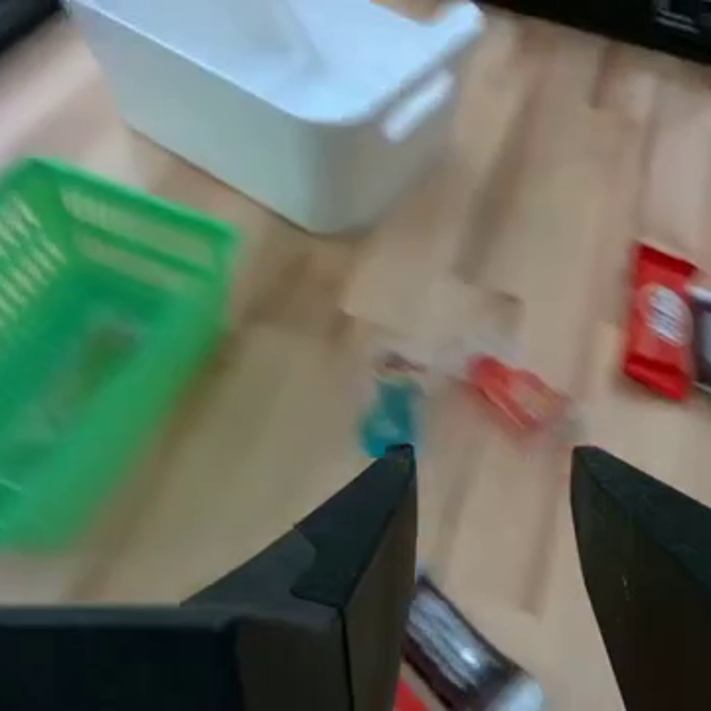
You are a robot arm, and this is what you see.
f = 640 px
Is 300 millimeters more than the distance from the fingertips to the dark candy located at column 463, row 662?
Yes.
